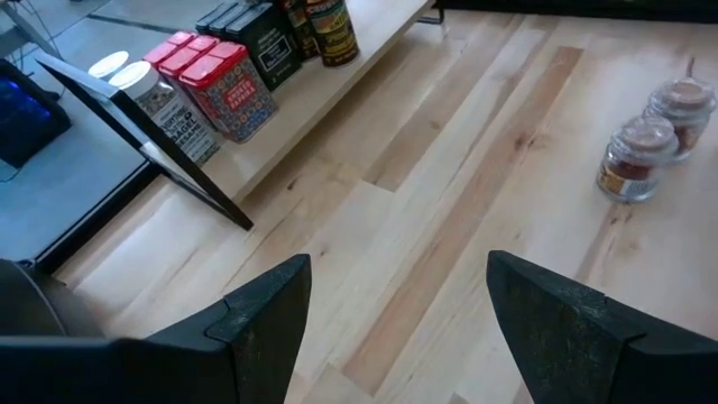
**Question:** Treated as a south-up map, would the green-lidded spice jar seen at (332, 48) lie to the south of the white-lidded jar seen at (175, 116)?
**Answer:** yes

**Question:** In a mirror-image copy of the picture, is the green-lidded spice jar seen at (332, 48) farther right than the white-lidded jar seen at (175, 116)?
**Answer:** no

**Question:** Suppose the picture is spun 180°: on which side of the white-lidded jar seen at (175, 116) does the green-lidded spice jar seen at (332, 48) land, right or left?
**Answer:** left

